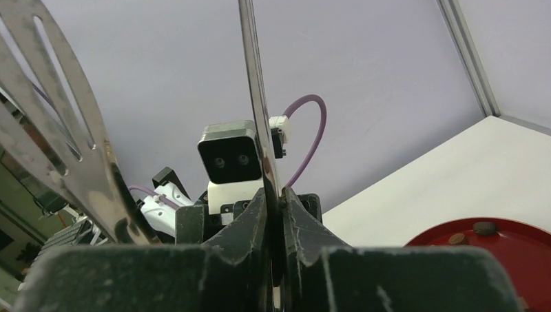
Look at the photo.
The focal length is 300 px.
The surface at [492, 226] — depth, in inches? 21
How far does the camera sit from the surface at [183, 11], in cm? 71
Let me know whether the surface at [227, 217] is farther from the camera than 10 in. no
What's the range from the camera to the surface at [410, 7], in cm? 73
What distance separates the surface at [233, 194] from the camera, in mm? 227
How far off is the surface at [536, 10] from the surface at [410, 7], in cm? 26
